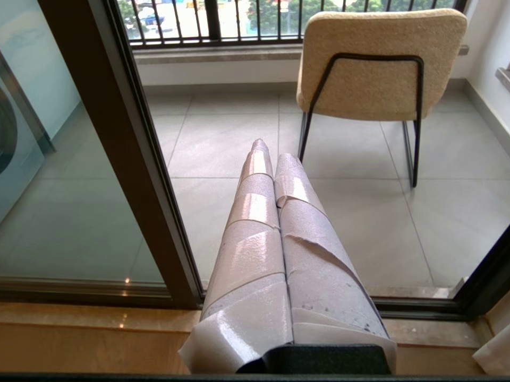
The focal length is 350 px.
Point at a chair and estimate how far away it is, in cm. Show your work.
Location: (375, 63)
Endpoints: (301, 55), (439, 100)
Size in the image = sqrt((439 - 301)**2 + (100 - 55)**2) = 145 px
True size ~ 56.3 cm
Depth = focal length * true size / size in the image = 350 * 56.3 / 145 = 135.9 cm
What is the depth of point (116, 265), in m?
1.126
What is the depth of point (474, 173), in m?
1.694
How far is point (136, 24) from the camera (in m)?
2.150
